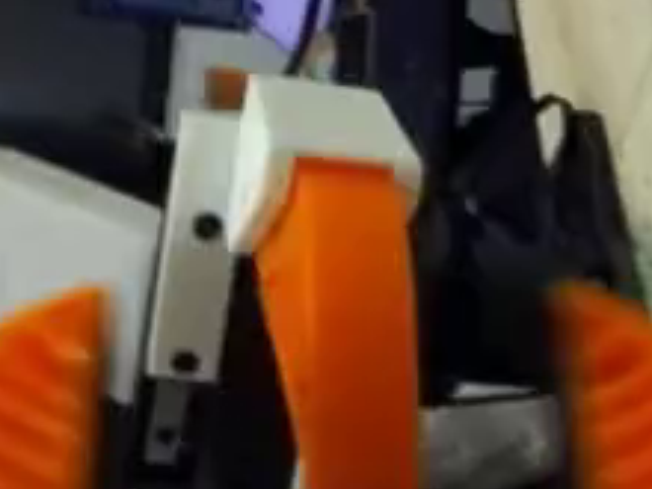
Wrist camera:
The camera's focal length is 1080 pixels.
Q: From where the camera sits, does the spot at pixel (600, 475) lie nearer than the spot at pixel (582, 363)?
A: yes
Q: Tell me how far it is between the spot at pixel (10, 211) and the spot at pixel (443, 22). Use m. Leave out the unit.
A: 0.481
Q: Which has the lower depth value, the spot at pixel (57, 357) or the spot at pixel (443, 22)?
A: spot at pixel (57, 357)
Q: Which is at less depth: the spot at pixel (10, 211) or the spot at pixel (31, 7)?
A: spot at pixel (10, 211)
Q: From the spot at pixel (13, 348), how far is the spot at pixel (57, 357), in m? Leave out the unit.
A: 0.006
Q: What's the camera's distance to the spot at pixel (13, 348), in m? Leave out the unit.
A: 0.150
